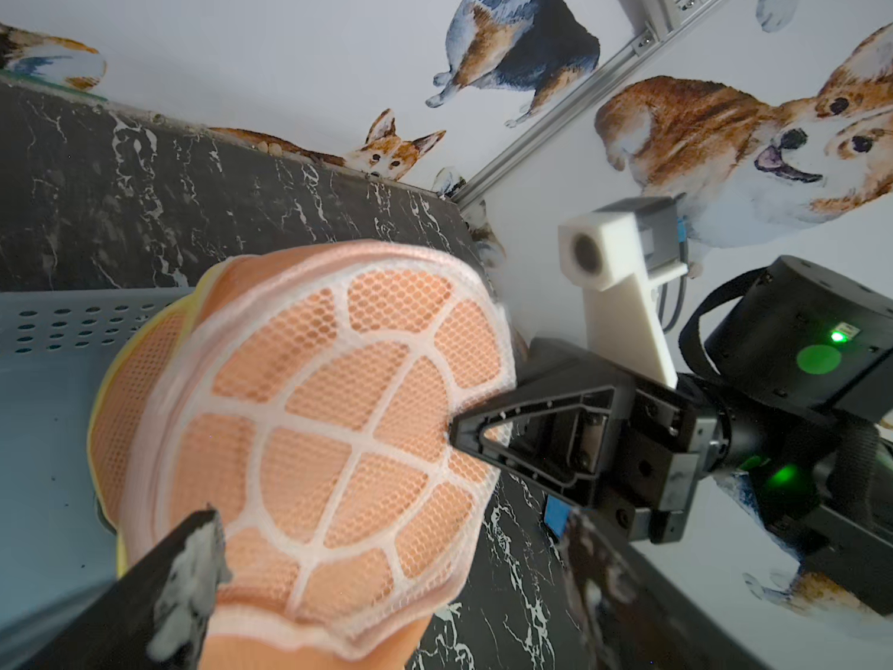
How far is the blue basket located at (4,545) in front of your fingers, counting only the gripper's forward direction? Answer in centimetres. Answer in a sentence.
Answer: Looking down the gripper's axis, the fingertips are behind the blue basket by 8.1 cm.
To grab the blue basket, do I steer left or right? Answer in a sentence.
Answer: To grasp the blue basket, the jaws have to slide left.
Up or down, and how much, to bring the fingers in line with the blue basket in the wrist camera picture? Answer in centimetres. Answer in a sentence.
Answer: In the wrist camera image, the vertical offset of the blue basket from the gripper's pointing line is 12.6 cm down.
